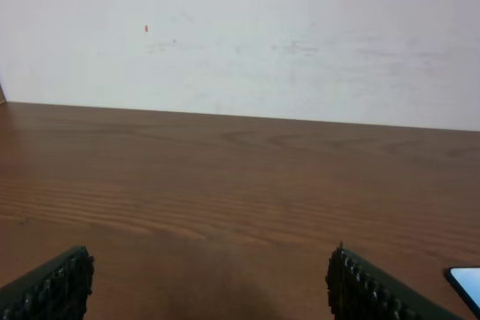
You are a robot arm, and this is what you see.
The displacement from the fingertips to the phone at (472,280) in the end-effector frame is 9.8in to the right, 5.9in down and 4.9in forward.
